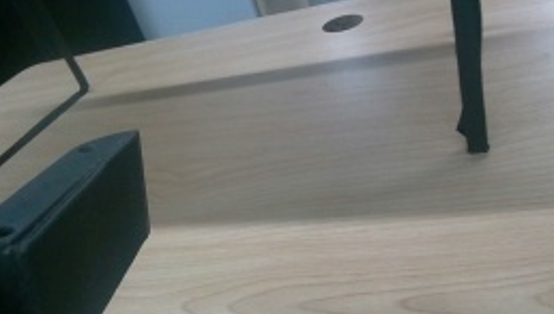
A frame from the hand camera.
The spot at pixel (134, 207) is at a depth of 0.089 m.
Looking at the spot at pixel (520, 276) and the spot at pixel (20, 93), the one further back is the spot at pixel (20, 93).
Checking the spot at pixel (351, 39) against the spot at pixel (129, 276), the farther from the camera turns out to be the spot at pixel (351, 39).
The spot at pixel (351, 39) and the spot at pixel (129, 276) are 0.284 m apart.
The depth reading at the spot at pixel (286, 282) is 0.212 m.
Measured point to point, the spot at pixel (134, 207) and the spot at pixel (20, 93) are 0.582 m apart.
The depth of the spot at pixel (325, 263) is 0.213 m.
